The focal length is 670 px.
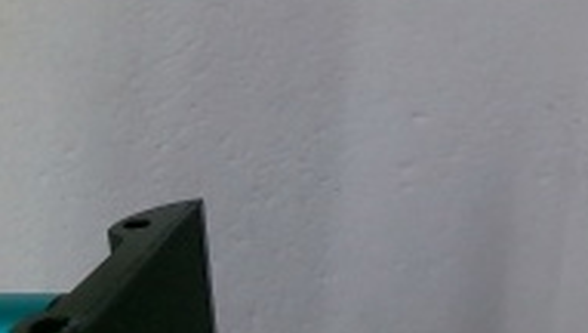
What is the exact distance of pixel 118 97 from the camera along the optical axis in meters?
0.195

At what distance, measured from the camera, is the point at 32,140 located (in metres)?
0.198

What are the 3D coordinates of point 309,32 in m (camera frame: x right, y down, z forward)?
(0.005, -0.036, 0.187)

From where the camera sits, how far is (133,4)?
0.196 m

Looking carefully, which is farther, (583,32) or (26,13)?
(26,13)

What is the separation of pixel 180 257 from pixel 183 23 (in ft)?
0.360

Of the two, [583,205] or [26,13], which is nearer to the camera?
[583,205]

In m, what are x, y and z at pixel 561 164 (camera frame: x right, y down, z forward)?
(0.072, -0.001, 0.172)

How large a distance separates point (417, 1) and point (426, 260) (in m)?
0.070

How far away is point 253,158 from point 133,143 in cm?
3.3

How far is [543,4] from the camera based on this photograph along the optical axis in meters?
0.176

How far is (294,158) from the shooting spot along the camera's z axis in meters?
0.185

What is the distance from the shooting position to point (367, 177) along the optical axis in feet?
0.594

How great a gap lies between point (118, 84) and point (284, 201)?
2.20 inches

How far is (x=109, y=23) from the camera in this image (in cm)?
19.7

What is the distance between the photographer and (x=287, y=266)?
0.183 m

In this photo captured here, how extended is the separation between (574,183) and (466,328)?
49 mm

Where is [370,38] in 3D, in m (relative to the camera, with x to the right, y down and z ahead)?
(0.021, -0.034, 0.184)

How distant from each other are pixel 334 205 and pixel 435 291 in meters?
0.036

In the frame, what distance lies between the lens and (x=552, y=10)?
0.176 m
